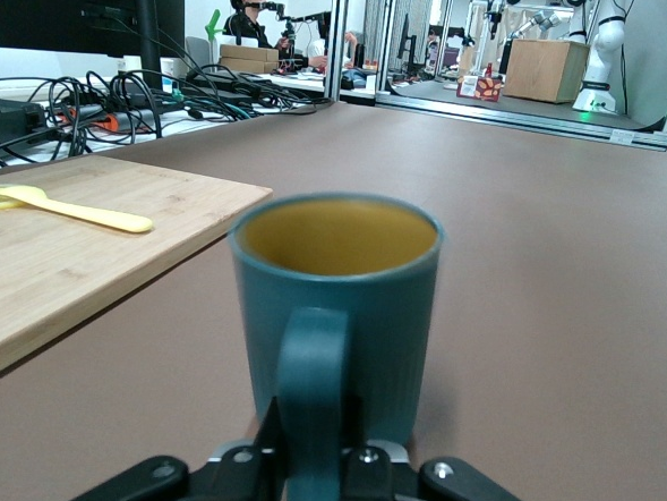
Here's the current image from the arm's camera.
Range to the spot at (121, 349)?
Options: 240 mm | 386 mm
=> 240 mm
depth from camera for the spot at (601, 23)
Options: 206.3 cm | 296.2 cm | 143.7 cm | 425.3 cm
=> 206.3 cm
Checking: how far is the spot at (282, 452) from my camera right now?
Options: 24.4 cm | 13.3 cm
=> 13.3 cm
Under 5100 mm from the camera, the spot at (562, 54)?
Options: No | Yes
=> Yes
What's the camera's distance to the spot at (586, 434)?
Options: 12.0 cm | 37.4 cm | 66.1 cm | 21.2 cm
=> 21.2 cm
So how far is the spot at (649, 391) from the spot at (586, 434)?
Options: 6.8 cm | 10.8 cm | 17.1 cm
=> 6.8 cm
